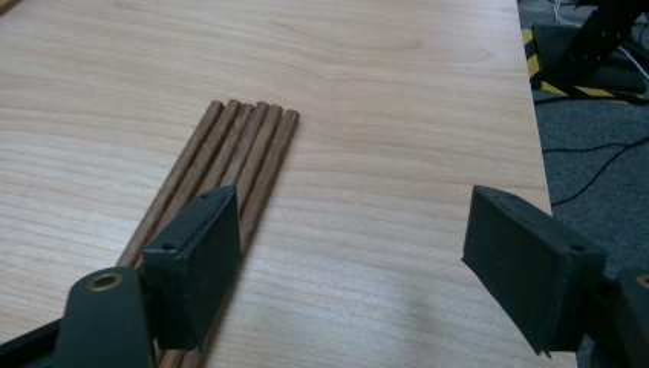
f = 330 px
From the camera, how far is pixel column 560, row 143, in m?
Pixel column 560, row 143 sits about 0.916m away.
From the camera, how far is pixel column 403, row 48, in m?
Pixel column 403, row 48 sits about 0.206m away.
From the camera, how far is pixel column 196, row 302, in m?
Pixel column 196, row 302 sits about 0.069m away.
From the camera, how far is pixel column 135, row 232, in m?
Pixel column 135, row 232 sits about 0.135m away.
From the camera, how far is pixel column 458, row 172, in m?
Pixel column 458, row 172 sits about 0.157m away.
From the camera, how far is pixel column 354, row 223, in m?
Pixel column 354, row 223 sits about 0.143m away.
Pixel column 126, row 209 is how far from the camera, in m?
Looks like 0.147m.
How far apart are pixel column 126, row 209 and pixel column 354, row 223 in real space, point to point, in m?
About 0.101m.
